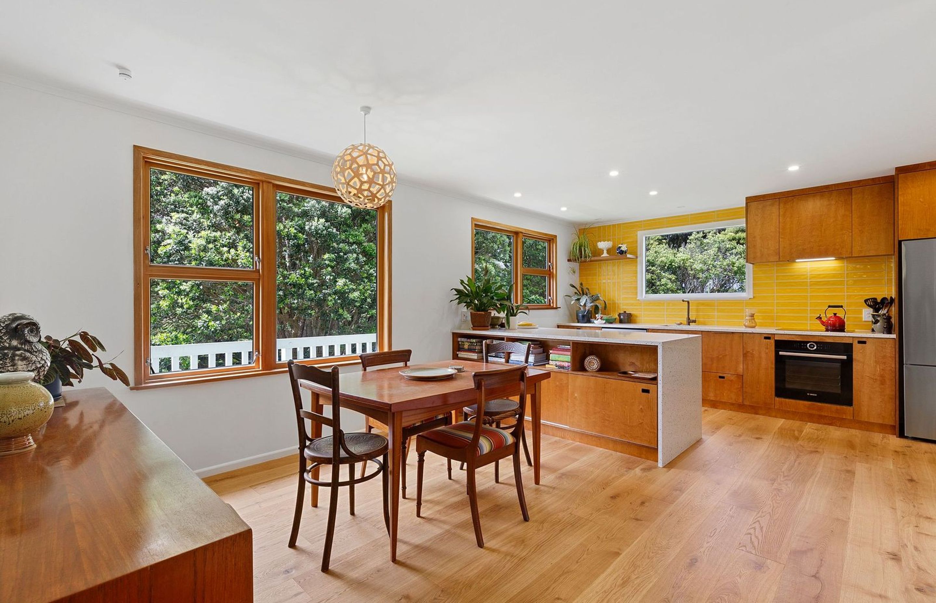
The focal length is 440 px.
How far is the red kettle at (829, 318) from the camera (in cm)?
439.5
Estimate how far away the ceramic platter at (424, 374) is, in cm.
251.8
